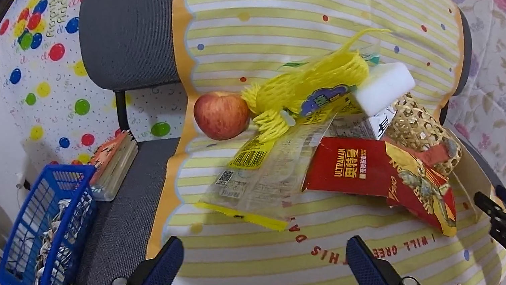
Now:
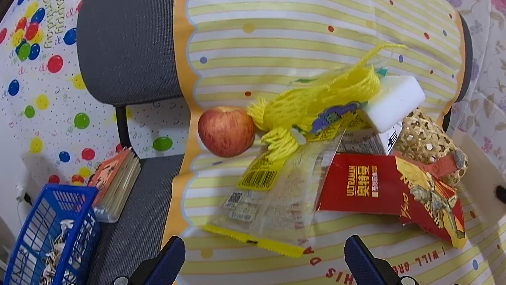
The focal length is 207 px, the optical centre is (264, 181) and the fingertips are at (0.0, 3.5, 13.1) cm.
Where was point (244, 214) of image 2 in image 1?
[234, 191]
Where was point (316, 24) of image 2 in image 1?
[310, 13]
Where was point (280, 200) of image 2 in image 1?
[268, 178]
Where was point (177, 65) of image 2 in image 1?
[176, 51]
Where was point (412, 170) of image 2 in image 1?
[402, 155]
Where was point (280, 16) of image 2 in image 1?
[275, 6]
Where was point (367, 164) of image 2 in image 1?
[356, 148]
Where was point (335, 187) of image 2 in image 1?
[323, 167]
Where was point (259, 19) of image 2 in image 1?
[254, 8]
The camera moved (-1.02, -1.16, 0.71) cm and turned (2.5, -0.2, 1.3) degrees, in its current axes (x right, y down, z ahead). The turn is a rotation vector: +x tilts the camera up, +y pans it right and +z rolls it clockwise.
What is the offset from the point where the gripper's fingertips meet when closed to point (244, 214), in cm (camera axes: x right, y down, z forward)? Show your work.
Same point in image 1: (234, 191)
Lens distortion: small
Without the rotation = (234, 191) rotated by (-2.5, 0.2, -1.3) degrees = (235, 201)
Shift in y = 201 − 214 = -13 px
Pixels from centre = 201 − 181 = 20 px
Depth = (focal length × move down − pixels from centre × move ahead) / shift = (207 × (-1.16) − 20 × 0.71) / (-13) = (-240.12 − 14.2) / (-13) = -254.32 / (-13) = 19.6 cm
Right of the camera = (x − centre x) × depth / focal length = (244 − 264) × 19.6 / 207 = -1.9 cm
Down from the camera = (y − centre y) × depth / focal length = (214 − 181) × 19.6 / 207 = 3.1 cm
Offset = (right, down, depth) − fingertips = (-1.9, 3.1, 19.6) − (0.0, 3.5, 13.1) = (-1.9, -0.4, 6.5) cm
Between the fingers? no
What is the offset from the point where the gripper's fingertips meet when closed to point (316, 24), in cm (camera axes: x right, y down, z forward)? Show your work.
Same point in image 1: (310, 13)
Lens distortion: too large to triangulate
Depth ≈ 20.9 cm
Right of the camera ≈ 6.8 cm
Down from the camera ≈ -20.8 cm
Offset = (right, down, depth) − fingertips = (6.8, -20.8, 20.9) − (0.0, 3.5, 13.1) = (6.8, -24.3, 7.8) cm
Between the fingers? no
